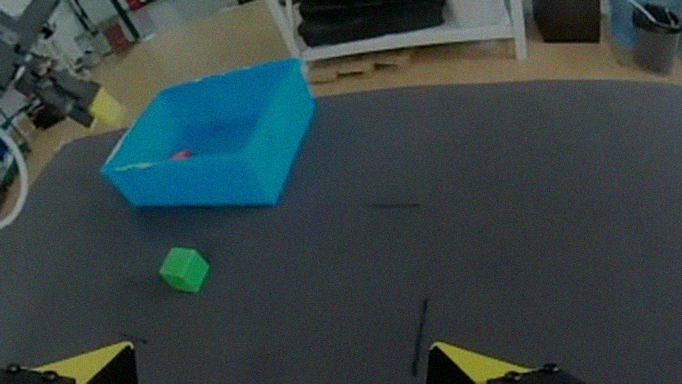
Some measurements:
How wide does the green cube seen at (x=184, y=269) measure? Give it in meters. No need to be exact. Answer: 0.05 m
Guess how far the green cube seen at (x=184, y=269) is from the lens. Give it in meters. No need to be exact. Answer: 0.35 m
